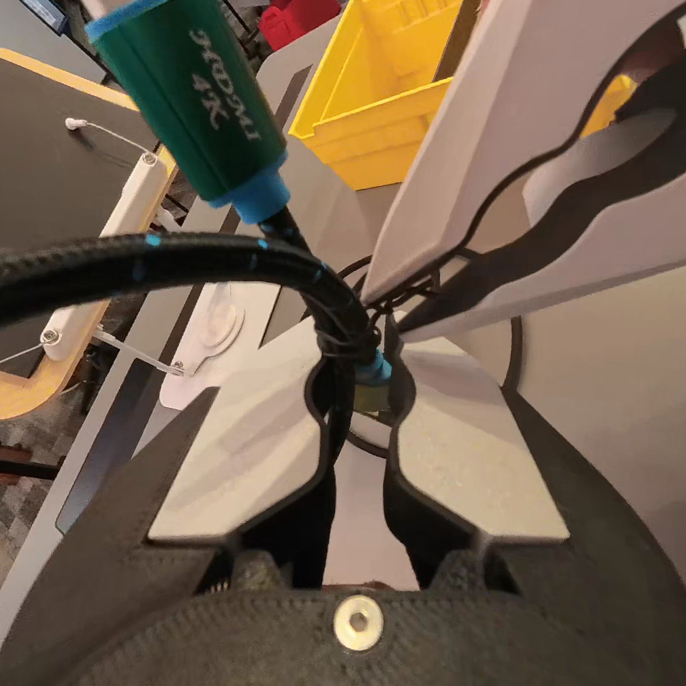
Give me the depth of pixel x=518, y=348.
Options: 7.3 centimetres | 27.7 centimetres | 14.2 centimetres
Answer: 27.7 centimetres
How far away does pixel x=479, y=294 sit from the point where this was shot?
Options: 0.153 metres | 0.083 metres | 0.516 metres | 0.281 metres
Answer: 0.083 metres
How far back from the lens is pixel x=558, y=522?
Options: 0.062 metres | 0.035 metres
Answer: 0.062 metres
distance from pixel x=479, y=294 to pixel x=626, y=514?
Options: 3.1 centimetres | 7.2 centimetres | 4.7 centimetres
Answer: 4.7 centimetres
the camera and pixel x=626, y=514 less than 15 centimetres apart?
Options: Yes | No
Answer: Yes
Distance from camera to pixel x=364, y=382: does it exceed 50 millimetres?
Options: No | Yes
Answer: Yes
